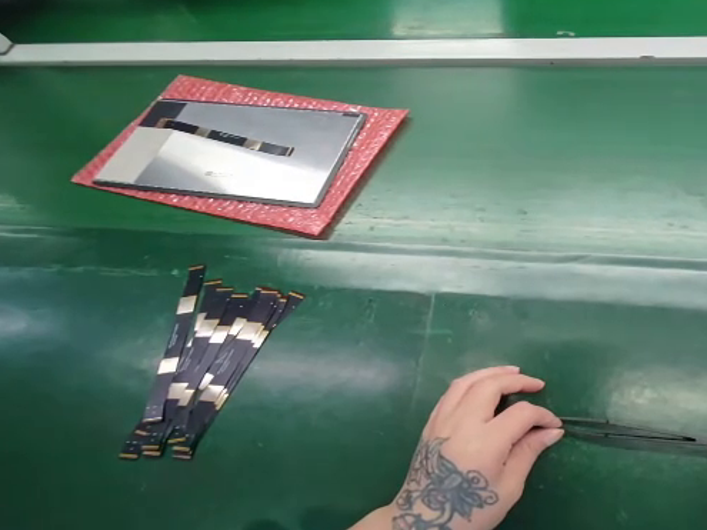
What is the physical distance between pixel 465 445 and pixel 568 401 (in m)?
0.09

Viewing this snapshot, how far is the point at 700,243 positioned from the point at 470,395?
23.6 cm

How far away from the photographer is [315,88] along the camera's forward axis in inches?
20.89

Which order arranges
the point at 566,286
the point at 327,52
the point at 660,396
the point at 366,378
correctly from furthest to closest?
1. the point at 327,52
2. the point at 366,378
3. the point at 566,286
4. the point at 660,396

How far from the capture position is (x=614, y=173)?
1.125 ft

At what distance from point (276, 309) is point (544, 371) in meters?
0.22

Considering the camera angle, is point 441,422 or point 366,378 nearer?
point 441,422

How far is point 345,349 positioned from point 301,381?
44mm

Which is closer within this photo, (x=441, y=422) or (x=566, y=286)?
(x=441, y=422)

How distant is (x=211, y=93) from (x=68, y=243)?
250 mm

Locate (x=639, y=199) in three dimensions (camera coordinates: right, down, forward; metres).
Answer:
(0.232, -0.074, 0.322)

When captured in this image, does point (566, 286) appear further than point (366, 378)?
No

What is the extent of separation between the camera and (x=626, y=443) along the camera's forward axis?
0.786ft

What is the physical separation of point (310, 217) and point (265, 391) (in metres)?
0.19

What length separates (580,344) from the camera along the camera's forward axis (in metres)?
0.28

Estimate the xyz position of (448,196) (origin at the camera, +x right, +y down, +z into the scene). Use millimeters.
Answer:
(84, -80, 393)

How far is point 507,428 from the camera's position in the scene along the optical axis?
228 millimetres

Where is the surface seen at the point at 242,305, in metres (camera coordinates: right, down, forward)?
(-0.082, 0.044, 0.397)

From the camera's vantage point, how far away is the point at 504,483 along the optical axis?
0.725 feet

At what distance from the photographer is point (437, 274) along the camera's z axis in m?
0.34

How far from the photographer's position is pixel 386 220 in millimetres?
403

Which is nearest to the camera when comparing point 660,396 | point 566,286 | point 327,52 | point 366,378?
point 660,396

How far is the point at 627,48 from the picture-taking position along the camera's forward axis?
39.8cm
